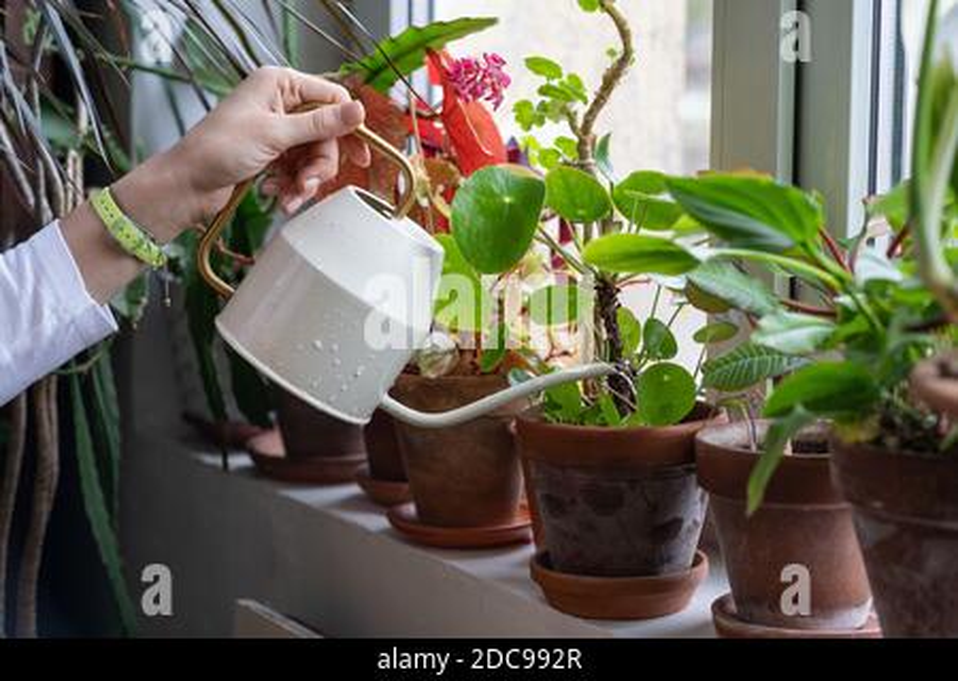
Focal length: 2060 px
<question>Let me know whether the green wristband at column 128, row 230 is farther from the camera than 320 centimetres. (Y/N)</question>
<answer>N</answer>
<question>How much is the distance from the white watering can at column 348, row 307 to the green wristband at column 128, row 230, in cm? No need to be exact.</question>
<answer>about 24 centimetres</answer>
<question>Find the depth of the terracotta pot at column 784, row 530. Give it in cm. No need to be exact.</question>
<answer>about 140 centimetres</answer>
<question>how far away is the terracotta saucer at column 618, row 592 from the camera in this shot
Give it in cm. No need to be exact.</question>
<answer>about 152 centimetres</answer>
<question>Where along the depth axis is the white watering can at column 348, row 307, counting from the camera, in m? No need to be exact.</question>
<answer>about 1.35 metres</answer>
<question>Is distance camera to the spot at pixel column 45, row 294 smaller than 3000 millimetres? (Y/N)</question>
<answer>Y</answer>
